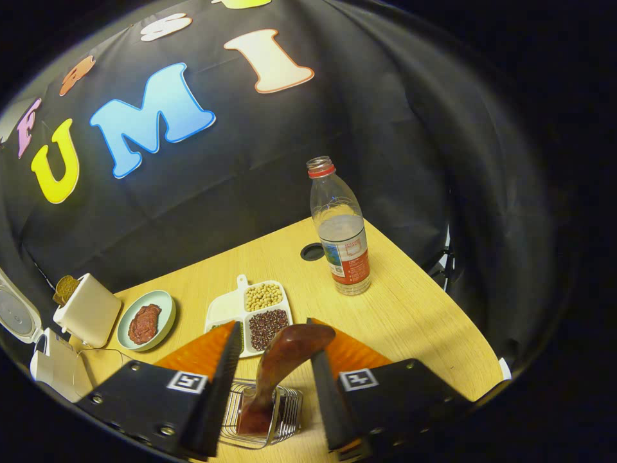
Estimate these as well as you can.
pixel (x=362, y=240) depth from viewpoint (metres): 0.240
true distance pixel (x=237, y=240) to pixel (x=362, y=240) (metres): 0.411
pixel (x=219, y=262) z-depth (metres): 0.480
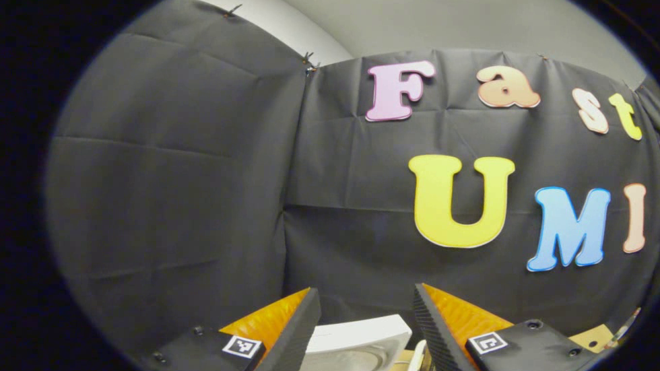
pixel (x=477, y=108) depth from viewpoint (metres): 0.601
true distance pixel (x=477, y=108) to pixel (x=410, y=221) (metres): 0.533
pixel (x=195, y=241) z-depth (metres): 0.564
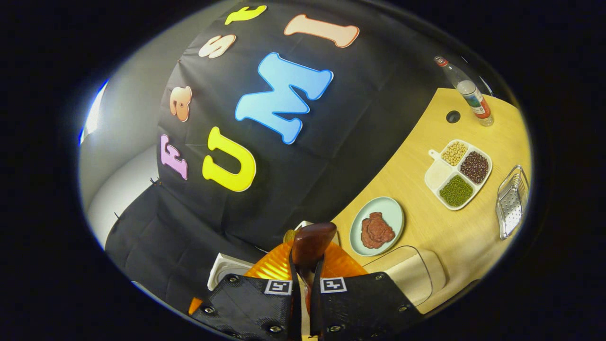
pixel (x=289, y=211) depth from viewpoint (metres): 0.712
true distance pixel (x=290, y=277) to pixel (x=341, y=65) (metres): 0.605
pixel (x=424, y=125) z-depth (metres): 0.372
